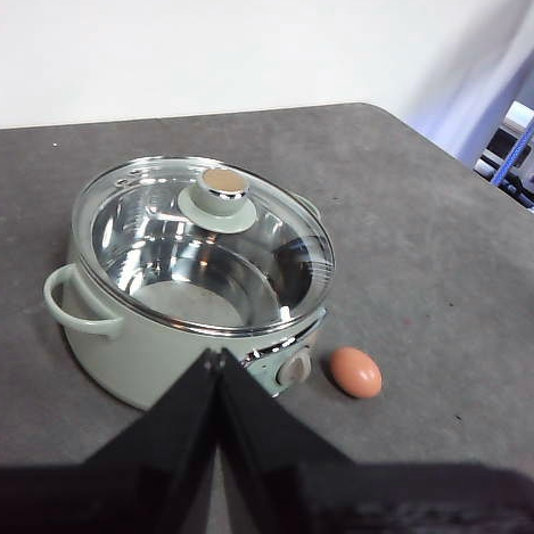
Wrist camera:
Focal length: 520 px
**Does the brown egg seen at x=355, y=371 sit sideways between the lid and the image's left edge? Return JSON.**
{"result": "no"}

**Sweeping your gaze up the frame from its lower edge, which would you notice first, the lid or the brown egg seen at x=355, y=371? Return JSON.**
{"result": "the brown egg"}

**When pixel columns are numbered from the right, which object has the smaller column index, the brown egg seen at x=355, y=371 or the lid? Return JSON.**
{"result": "the brown egg"}

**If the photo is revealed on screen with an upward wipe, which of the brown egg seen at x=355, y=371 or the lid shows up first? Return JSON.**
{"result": "the brown egg"}

